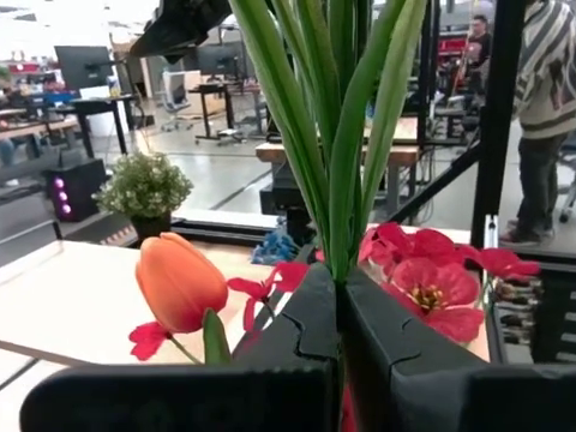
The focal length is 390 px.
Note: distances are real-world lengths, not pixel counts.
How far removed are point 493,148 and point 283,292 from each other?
21.90 inches

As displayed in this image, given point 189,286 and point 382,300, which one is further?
point 189,286

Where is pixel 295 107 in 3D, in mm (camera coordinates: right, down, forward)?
(2, -27, 96)

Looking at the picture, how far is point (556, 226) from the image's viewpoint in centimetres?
263.6

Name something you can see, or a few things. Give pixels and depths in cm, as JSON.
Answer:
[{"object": "red heads", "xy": [426, 282], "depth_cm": 13.6}]

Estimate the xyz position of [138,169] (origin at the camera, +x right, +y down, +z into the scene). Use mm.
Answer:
(-301, -93, 796)

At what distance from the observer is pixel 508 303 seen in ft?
2.282

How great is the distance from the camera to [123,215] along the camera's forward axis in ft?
2.658

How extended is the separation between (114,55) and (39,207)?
68.55 inches

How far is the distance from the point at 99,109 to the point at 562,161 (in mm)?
4181

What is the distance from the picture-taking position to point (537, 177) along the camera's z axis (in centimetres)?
235.7

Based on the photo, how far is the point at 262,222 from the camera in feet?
3.180

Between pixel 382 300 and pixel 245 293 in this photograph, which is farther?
pixel 245 293

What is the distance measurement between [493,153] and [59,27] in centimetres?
498.7

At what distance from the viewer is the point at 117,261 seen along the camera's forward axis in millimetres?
515

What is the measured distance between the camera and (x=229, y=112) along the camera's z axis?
5.536 m

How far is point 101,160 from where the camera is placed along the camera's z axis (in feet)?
12.130

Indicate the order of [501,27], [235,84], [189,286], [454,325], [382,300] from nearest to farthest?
[382,300]
[454,325]
[189,286]
[501,27]
[235,84]
